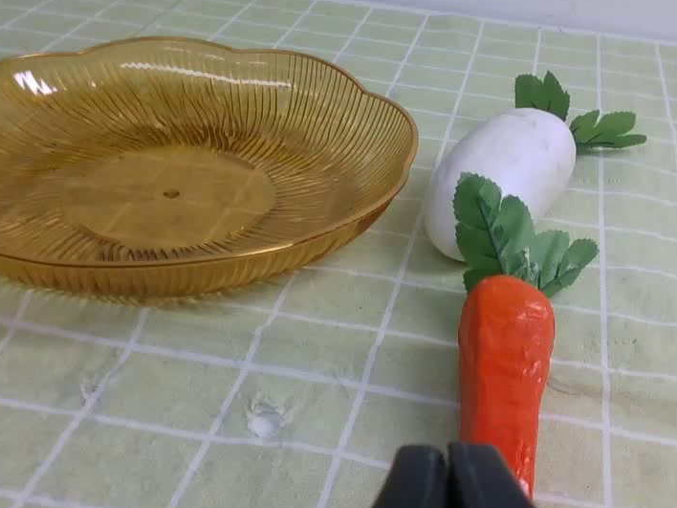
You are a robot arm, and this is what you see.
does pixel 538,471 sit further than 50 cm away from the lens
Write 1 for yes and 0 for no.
0
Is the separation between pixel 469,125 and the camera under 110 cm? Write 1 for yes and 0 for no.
1
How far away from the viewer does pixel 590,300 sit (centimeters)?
39.4 cm.
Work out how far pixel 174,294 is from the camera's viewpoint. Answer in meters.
0.364 m.
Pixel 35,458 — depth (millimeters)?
309 mm.
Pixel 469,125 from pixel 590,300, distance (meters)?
0.194 m.
